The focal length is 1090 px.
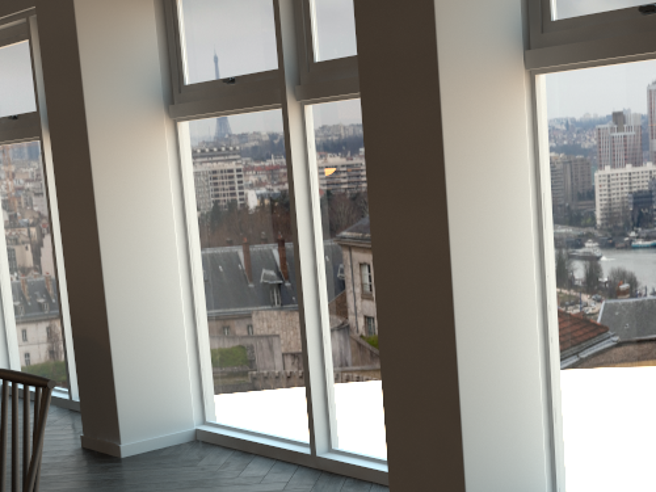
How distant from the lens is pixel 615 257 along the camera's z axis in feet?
13.4

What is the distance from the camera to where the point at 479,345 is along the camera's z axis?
4119mm

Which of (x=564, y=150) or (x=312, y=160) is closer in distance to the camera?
(x=564, y=150)

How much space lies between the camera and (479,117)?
4.11m

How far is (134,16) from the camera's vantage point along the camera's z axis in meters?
6.41

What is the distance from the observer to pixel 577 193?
13.8ft

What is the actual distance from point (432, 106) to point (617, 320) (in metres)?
1.08

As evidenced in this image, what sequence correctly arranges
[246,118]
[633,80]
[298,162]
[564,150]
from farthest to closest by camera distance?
[246,118] > [298,162] > [564,150] > [633,80]

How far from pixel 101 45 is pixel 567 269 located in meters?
3.14

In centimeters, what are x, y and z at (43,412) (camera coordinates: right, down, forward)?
(-65, 40, 275)

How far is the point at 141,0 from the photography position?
6.44 metres

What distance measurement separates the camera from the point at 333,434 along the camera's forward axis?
5.68 m

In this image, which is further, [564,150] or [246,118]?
[246,118]

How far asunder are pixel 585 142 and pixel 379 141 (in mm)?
794

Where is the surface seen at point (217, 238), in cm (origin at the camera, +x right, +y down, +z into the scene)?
(-59, -4, 639)

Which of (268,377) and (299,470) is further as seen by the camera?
(268,377)

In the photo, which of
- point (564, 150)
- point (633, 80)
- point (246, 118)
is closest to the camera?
point (633, 80)

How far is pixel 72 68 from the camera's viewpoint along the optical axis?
631 cm

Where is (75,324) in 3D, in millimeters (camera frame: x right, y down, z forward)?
(-1387, 459, 6638)

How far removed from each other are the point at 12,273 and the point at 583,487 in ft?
18.2

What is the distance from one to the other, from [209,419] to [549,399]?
2785 mm

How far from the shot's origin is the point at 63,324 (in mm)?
7882

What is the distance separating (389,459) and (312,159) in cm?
176
